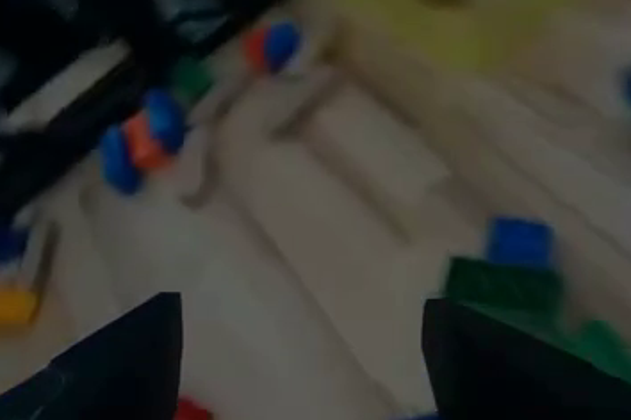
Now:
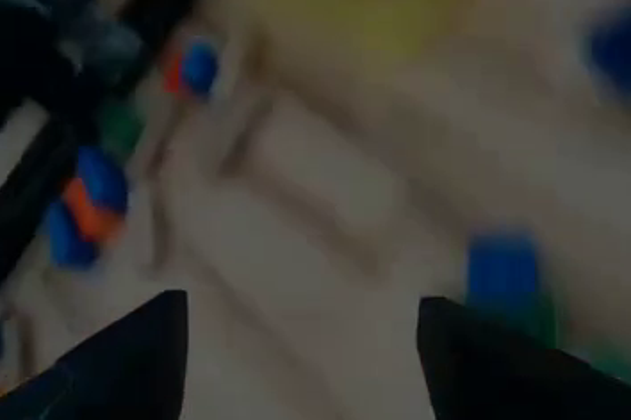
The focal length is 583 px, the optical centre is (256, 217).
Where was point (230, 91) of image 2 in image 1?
[304, 68]
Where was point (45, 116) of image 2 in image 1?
[119, 60]
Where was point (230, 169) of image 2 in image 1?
[289, 133]
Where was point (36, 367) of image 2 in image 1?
[55, 270]
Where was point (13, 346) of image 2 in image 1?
[37, 249]
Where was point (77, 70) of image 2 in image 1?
[167, 18]
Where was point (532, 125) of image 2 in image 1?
[568, 141]
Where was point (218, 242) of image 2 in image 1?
[261, 191]
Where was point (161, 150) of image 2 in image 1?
[225, 107]
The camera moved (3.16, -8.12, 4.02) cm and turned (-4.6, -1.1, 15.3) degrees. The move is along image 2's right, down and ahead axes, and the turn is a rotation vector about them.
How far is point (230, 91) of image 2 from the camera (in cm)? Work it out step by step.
In image 1: (304, 68)
Lens distortion: small
Corrected for the turn = (304, 68) rotated by (4.6, 1.1, -15.3) degrees = (268, 8)
Disparity in y = 8 − 91 = -83 px
Pixels from centre = 8 − 217 = -209 px
Depth = (focal length × move down − pixels from centre × move ahead) / disparity = (583 × (-8.12) − (-209) × 4.02) / (-83) = (-4733.96 − (-840.18)) / (-83) = -3893.78 / (-83) = 46.9 cm
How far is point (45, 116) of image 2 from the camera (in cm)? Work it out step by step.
In image 1: (119, 60)
Lens distortion: small
Corrected for the turn = (119, 60) rotated by (4.6, 1.1, -15.3) degrees = (84, 52)
Disparity in y = 52 − 116 = -64 px
Pixels from centre = 52 − 217 = -165 px
Depth = (focal length × move down − pixels from centre × move ahead) / disparity = (583 × (-8.12) − (-165) × 4.02) / (-64) = (-4733.96 − (-663.3)) / (-64) = -4070.66 / (-64) = 63.6 cm
